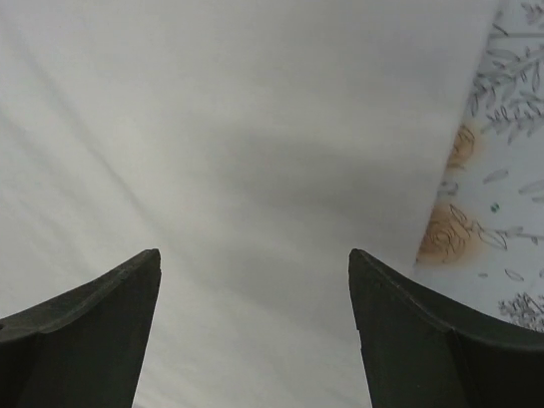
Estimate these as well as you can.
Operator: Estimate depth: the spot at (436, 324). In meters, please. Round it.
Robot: I'd say 0.08 m.
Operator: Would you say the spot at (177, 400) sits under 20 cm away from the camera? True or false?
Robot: False
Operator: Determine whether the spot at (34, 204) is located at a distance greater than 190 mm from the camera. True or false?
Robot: True
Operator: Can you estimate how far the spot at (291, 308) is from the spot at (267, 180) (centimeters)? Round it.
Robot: It's about 7 cm.
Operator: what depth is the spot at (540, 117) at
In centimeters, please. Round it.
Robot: The camera is 14 cm from the spot at (540, 117).
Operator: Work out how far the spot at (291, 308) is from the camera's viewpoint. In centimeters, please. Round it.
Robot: Looks like 21 cm.
